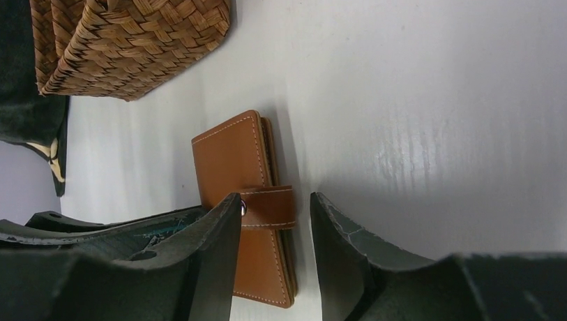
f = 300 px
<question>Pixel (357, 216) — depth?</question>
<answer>0.14 m</answer>
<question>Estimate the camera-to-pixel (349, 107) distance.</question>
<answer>0.14 m</answer>
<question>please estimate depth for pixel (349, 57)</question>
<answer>0.14 m</answer>
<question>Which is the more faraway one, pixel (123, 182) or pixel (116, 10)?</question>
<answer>Pixel (123, 182)</answer>
